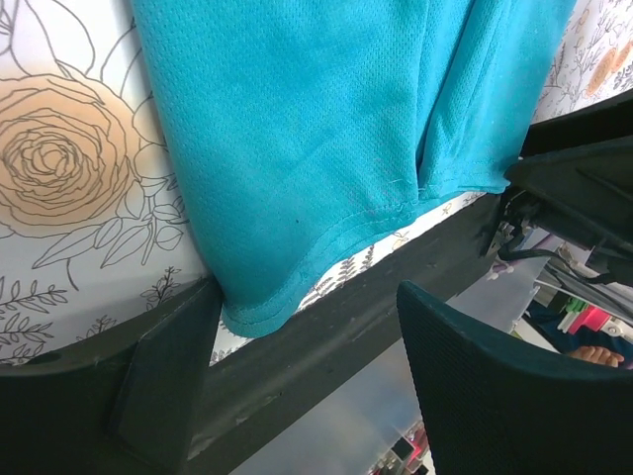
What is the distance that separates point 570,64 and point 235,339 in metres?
0.29

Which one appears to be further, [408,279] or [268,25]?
[408,279]

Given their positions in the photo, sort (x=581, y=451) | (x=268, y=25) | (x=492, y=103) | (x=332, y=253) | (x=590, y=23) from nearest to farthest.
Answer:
(x=581, y=451) < (x=268, y=25) < (x=332, y=253) < (x=492, y=103) < (x=590, y=23)

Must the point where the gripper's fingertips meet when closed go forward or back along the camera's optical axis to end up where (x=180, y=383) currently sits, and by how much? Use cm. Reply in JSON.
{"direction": "back", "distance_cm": 4.3}

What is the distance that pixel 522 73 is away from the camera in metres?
0.21

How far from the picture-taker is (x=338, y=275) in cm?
21.2

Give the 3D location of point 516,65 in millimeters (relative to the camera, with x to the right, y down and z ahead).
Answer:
(110, -92, 202)

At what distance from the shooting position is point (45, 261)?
10.3 cm

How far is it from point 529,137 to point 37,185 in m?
0.27

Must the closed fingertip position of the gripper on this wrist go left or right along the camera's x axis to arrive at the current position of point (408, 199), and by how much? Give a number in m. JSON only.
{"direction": "right", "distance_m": 0.047}

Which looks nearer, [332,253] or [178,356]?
[178,356]

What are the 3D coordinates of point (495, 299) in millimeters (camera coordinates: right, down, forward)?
(260, 81, 539)

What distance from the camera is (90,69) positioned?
0.286ft

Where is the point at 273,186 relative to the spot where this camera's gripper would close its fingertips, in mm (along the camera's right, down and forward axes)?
(-11, -37, -14)

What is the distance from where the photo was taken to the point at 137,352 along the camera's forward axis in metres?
0.08

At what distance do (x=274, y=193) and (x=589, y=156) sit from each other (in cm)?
18.1

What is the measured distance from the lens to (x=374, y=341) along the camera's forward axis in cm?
30.4

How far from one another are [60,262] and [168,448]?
0.190ft

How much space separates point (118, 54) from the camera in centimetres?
8.9

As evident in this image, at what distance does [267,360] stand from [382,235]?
0.301ft

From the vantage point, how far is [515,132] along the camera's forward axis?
231 millimetres

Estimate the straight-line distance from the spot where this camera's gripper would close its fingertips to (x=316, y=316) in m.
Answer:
0.08

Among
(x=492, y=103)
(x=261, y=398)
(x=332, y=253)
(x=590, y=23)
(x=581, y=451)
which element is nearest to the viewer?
(x=581, y=451)

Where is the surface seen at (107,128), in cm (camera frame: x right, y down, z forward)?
(-5.0, -2.8, 9.6)

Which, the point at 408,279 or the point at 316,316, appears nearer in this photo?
the point at 316,316

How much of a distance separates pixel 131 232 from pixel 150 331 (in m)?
0.04

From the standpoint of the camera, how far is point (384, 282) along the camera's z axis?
0.26 m
